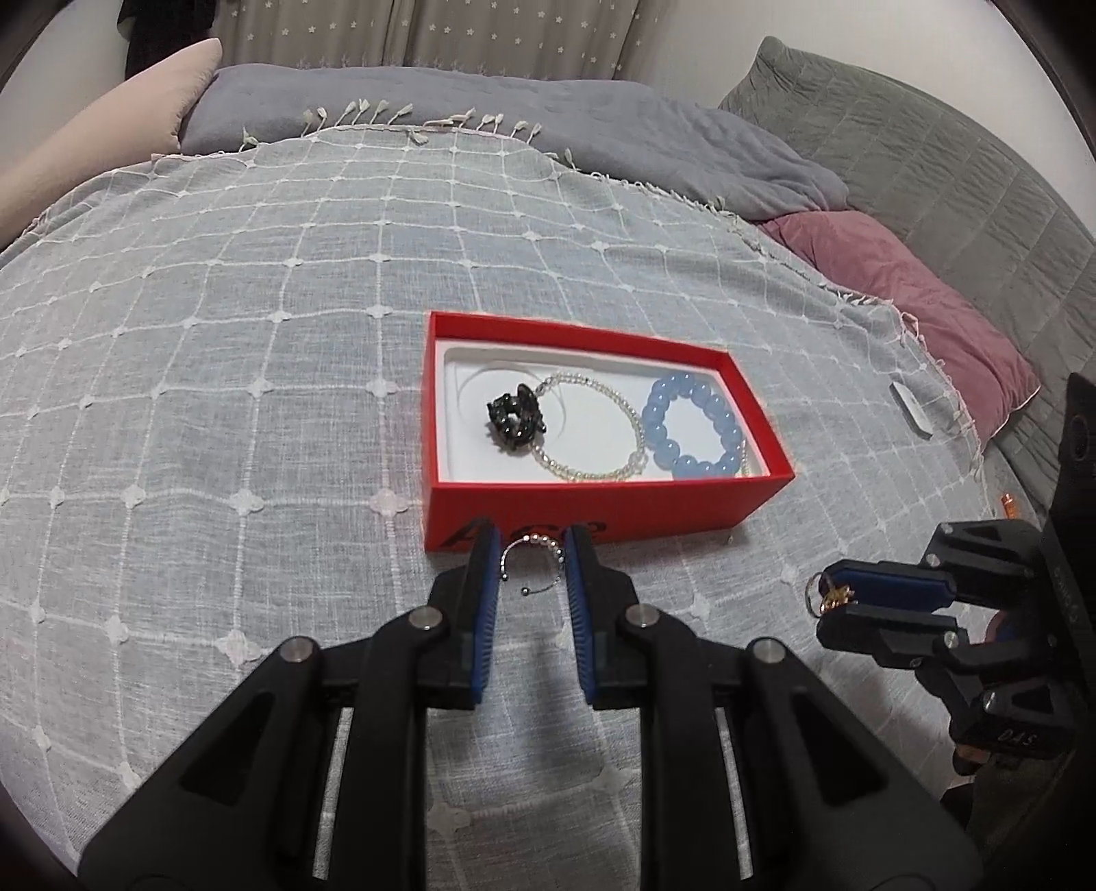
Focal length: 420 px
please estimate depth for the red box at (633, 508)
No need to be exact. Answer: Its depth is about 17 cm.
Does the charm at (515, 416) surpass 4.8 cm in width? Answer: No
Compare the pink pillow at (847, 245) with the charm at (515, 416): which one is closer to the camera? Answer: Looks like the charm.
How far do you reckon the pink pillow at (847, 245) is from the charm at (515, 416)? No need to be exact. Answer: It comes to 86 cm.
